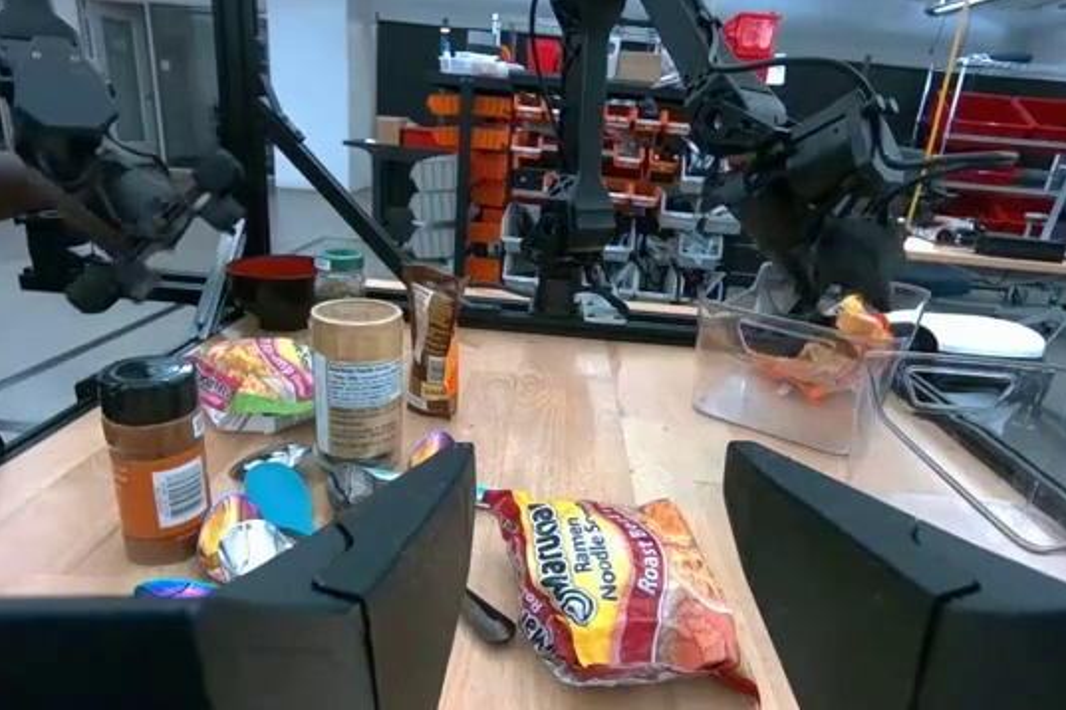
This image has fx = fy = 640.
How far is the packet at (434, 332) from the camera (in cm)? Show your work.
Physical size ≈ 11.8 cm
Edge pixels: (434, 270), (434, 415)
Apparent size = 415 - 270 = 145 px
Distance from the camera = focal length × physical size / apparent size = 640 × 11.8 / 145 = 52.1 cm
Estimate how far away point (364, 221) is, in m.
0.736
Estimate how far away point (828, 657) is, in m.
0.075
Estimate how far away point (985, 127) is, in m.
3.090
